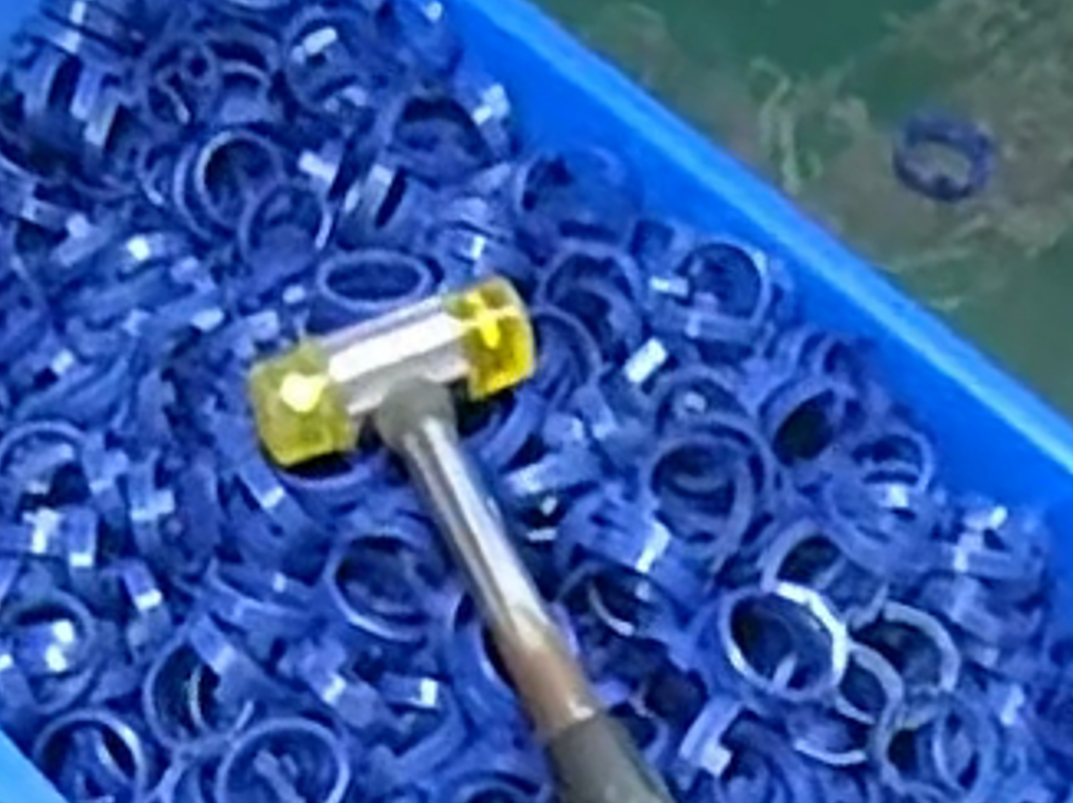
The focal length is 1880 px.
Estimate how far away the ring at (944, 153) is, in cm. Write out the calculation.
Opposite edges: (891, 159), (995, 159)
Actual size ≈ 3.1 cm
Size in pixels = 995 - 891 = 104 px
Depth = focal length × actual size / size in pixels = 1880 × 3.1 / 104 = 56.0 cm
